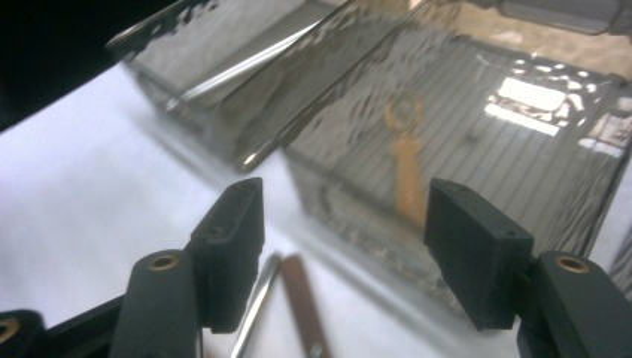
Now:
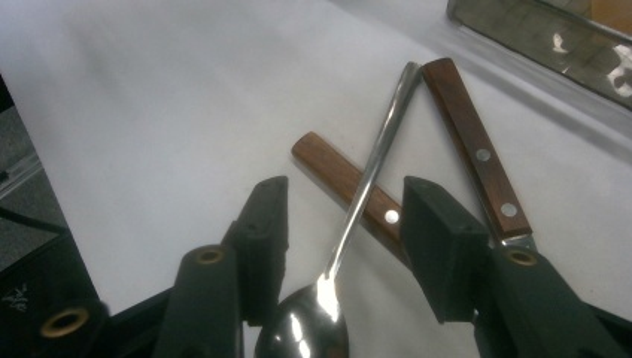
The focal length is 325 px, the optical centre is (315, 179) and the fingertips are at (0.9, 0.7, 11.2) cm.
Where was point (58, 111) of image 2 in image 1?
out of view
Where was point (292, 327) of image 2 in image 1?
out of view
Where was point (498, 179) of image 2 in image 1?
out of view
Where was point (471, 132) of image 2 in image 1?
[310, 329]
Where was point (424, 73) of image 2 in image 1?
[282, 267]
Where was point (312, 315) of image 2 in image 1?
out of view
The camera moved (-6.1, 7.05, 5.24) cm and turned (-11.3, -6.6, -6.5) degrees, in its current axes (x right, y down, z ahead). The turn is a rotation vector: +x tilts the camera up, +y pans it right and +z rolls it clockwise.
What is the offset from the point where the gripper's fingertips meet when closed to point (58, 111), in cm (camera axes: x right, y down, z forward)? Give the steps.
Match in image 1: out of view, so can't triangulate
Estimated depth ≈ 22.0 cm
Right of the camera ≈ -17.6 cm
Down from the camera ≈ -4.7 cm
From the fingertips = (right, down, depth) - fingertips = (-17.6, -4.7, 22.0) - (0.9, 0.7, 11.2) = (-18.5, -5.4, 10.8) cm
Between the fingers? no
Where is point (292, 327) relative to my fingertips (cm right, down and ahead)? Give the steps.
Match in image 1: out of view, so can't triangulate
Estimated depth ≈ 10.9 cm
Right of the camera = (x - centre x) * depth / focal length = (292 - 315) * 10.9 / 325 = -0.8 cm
Down from the camera = (y - centre y) * depth / focal length = (327 - 179) * 10.9 / 325 = 5.0 cm
From the fingertips = (right, down, depth) - fingertips = (-0.8, 5.0, 10.9) - (0.9, 0.7, 11.2) = (-1.7, 4.3, -0.3) cm
Between the fingers? no
